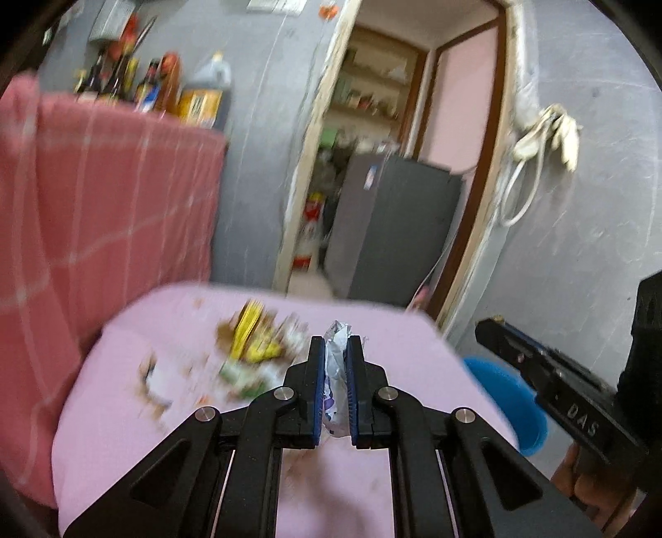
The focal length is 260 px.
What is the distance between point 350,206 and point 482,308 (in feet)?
2.842

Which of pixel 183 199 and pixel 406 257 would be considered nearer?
pixel 183 199

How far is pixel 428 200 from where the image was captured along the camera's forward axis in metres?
1.172

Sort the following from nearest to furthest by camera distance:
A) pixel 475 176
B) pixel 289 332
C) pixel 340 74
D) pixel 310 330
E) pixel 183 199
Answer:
pixel 289 332
pixel 310 330
pixel 183 199
pixel 475 176
pixel 340 74

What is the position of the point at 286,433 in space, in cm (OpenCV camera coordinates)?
(-1.4, 4.6, 6.5)

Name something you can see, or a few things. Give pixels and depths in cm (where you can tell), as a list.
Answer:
- grey wall (579, 231)
- crumpled white wrapper (336, 364): 11.6 cm
- pink flowered tabletop (124, 414)

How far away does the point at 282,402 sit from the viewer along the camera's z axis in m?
0.075

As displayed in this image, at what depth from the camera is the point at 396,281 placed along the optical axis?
4.389ft

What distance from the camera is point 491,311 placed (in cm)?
91.1

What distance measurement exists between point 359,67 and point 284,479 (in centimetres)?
227.1

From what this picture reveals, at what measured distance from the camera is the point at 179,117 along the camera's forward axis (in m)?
0.459

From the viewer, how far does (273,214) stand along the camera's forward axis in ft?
2.352

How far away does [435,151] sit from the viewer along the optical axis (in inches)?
58.85

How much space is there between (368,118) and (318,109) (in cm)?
146.5

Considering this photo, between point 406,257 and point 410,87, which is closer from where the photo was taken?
point 406,257

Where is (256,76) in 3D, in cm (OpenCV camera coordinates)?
(-21.2, -56.4, 51.7)

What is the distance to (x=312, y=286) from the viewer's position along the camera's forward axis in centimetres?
156.9

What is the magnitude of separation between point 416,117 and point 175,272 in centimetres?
203.8
